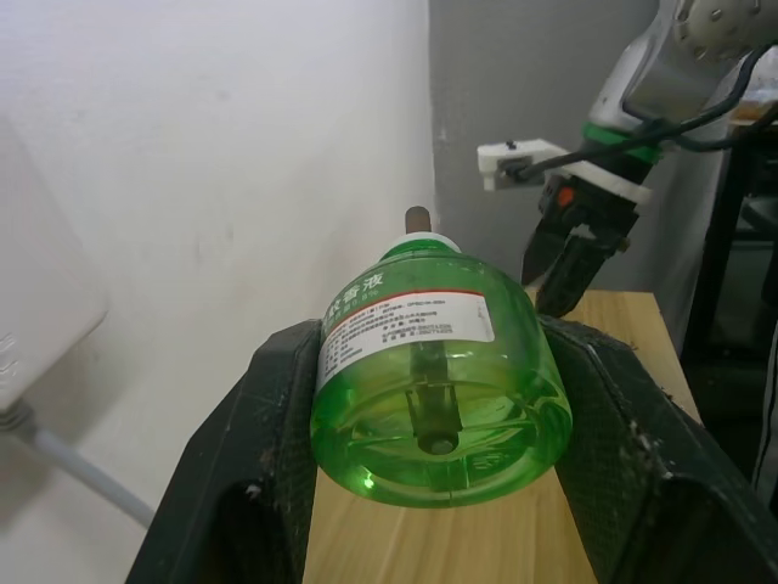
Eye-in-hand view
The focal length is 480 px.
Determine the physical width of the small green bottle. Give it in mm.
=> 38
